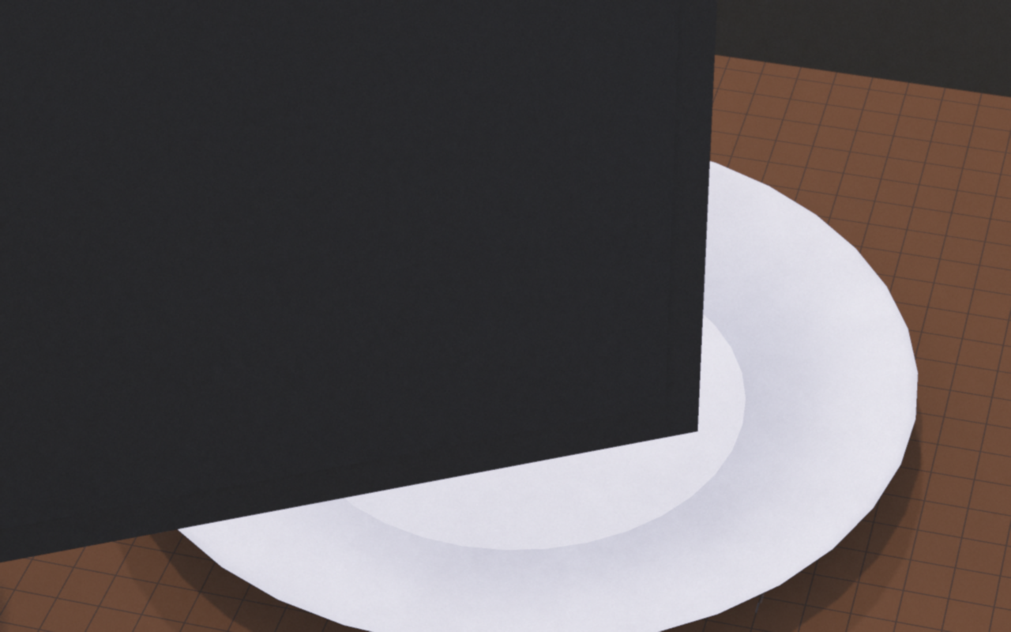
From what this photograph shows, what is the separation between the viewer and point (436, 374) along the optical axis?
26.32 inches

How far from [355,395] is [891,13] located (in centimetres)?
73.8

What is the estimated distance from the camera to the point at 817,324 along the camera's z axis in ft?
3.094

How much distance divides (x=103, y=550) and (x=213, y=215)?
280 mm

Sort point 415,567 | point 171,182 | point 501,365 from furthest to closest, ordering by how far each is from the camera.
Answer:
point 415,567 → point 501,365 → point 171,182

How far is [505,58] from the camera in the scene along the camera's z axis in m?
0.618

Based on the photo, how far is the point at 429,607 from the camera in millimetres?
839

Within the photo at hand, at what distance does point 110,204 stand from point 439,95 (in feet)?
0.246

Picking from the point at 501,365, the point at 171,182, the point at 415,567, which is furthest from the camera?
the point at 415,567

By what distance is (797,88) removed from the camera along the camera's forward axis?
107.0cm

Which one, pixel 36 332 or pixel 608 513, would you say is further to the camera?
pixel 608 513

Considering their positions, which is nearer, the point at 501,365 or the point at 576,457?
the point at 501,365

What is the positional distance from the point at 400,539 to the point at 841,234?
22.0 cm

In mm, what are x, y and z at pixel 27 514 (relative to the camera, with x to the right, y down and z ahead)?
(-112, 46, 662)

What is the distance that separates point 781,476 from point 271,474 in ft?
0.841

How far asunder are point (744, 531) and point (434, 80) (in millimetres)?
290

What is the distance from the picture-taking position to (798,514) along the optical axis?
2.851 ft

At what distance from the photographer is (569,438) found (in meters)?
0.694

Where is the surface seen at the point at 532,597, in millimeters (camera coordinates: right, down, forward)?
(8, 84, 845)

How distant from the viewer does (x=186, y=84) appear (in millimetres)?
600

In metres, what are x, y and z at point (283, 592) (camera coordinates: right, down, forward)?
(-0.066, 0.082, 0.840)

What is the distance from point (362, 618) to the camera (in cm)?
83.2
